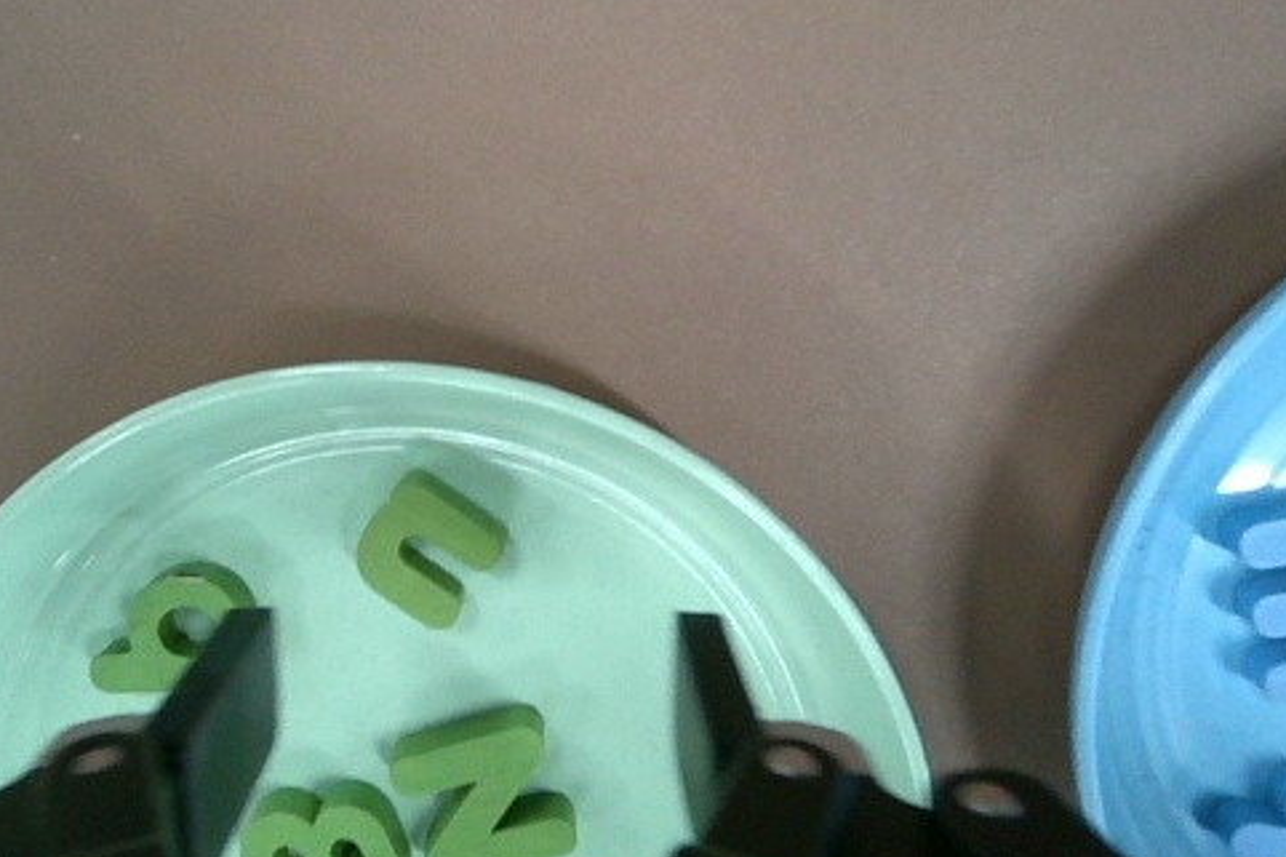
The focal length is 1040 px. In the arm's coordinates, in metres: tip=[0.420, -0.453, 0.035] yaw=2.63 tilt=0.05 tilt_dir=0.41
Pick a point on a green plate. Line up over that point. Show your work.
Green plate: at (257, 473)
Where the gripper would land: (490, 598)
Error right in the picture: about -0.043 m
Error up in the picture: about 0.026 m
Picture right, in the arm's axes = (cos(yaw), sin(yaw)) = (cos(2.63), sin(2.63)) = (-0.872, 0.490)
Picture up, in the arm's axes = (-sin(yaw), cos(yaw)) = (-0.490, -0.872)
Move = error right * picture right + error up * picture up = -0.043 * (-0.872, 0.490) + 0.026 * (-0.490, -0.872) = (0.025, -0.044) m
New position = tip + move = (0.420, -0.453) + (0.025, -0.044) = (0.445, -0.497) m
Distance to move = sqrt(0.025^2 + (-0.044)^2) = 0.051 m
Lined up before the move (within 0.02 m)? 0.051 >= 0.02, so no
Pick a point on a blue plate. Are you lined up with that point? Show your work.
Blue plate: at (1231, 620)
Where the gripper would land: (490, 598)
Error right in the picture: about 0.141 m
Error up in the picture: about -0.004 m
Picture right, in the arm's axes = (cos(yaw), sin(yaw)) = (cos(2.63), sin(2.63)) = (-0.872, 0.490)
Picture up, in the arm's axes = (-sin(yaw), cos(yaw)) = (-0.490, -0.872)
Move = error right * picture right + error up * picture up = 0.141 * (-0.872, 0.490) + (-0.004) * (-0.490, -0.872) = (-0.121, 0.073) m
New position = tip + move = (0.420, -0.453) + (-0.121, 0.073) = (0.299, -0.380) m
Distance to move = sqrt((-0.121)^2 + 0.073^2) = 0.141 m
Lined up (within 0.02 m)? 0.141 >= 0.02, so no
